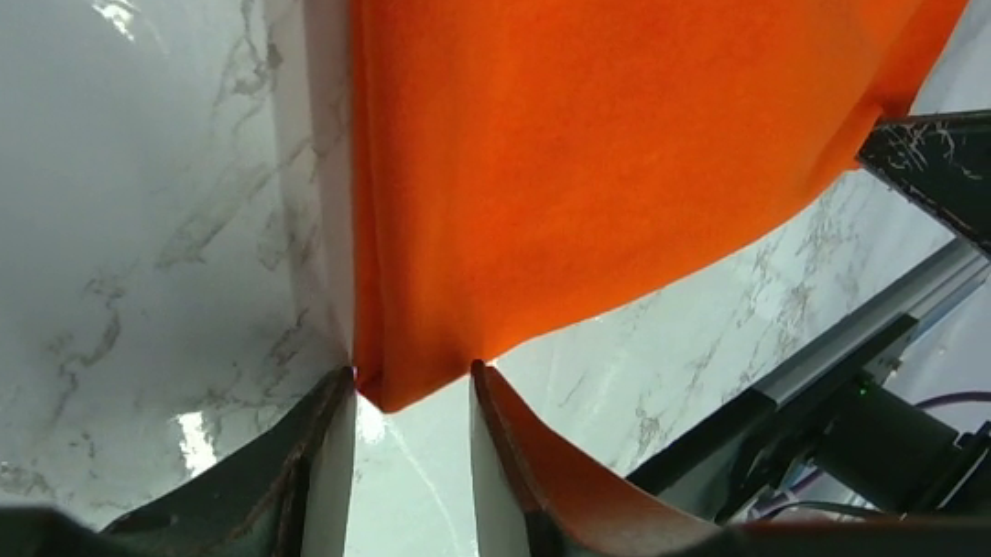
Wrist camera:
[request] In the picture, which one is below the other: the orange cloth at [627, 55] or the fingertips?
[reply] The fingertips.
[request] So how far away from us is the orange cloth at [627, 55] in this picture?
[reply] 14.6 centimetres.
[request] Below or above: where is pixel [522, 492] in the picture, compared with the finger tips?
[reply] Below.
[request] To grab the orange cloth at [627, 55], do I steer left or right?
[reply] Right.
